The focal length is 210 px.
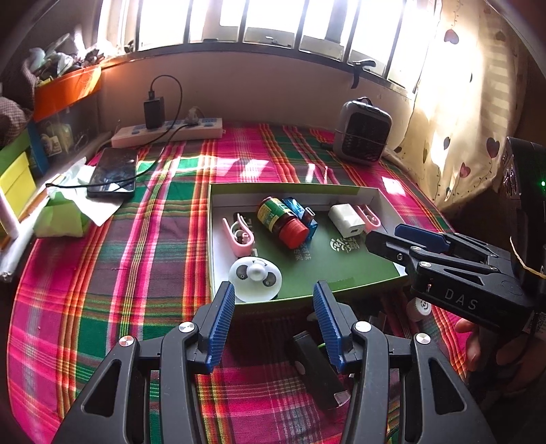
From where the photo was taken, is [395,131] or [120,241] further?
[395,131]

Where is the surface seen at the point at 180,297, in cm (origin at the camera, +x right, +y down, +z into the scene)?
(-8.1, 5.8, 16.8)

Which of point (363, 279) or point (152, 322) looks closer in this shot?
point (152, 322)

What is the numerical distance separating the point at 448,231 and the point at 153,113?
0.656 meters

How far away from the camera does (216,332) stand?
78mm

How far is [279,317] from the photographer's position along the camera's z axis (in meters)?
0.170

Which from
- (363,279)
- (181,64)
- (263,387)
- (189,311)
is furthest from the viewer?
(181,64)

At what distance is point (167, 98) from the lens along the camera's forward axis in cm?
40.4

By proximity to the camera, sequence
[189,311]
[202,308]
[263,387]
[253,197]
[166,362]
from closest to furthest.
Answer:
[166,362] < [202,308] < [263,387] < [189,311] < [253,197]

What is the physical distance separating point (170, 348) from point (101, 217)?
21.2 cm

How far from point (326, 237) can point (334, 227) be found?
25 mm

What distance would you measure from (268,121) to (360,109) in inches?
10.11

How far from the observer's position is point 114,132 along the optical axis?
42.1 centimetres

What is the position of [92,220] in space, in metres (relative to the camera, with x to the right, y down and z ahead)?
(-0.197, -0.012, 0.168)

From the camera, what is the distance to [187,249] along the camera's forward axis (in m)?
0.204

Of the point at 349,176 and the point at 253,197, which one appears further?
the point at 349,176

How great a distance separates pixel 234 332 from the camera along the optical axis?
15.6 centimetres

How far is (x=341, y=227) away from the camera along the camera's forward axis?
0.809 ft

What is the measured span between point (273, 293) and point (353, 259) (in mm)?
110

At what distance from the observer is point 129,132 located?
34.5cm

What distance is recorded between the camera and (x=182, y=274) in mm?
183

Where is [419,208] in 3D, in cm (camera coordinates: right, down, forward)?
(29.5, -4.7, 34.6)

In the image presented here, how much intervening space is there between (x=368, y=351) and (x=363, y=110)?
0.420m
